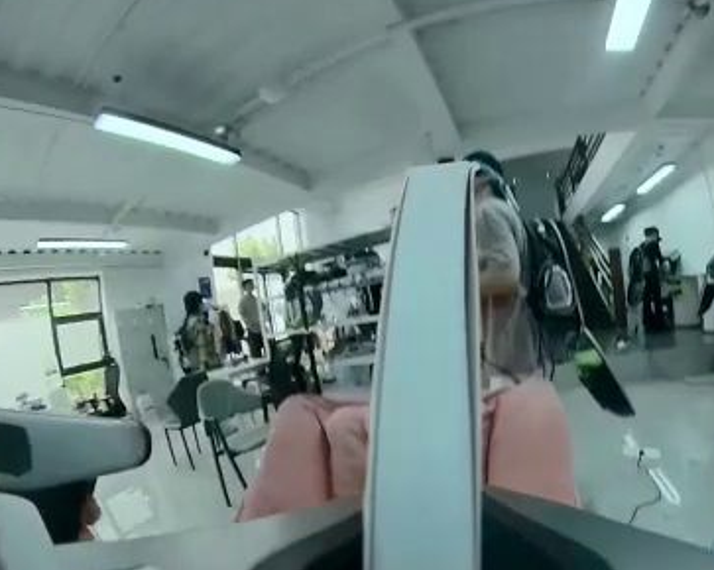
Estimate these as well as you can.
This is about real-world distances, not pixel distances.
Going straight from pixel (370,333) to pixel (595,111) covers 3.17 m.
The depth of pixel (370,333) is 3.05 m.
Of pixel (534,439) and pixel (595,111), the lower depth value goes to pixel (534,439).
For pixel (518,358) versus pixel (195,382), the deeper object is pixel (195,382).
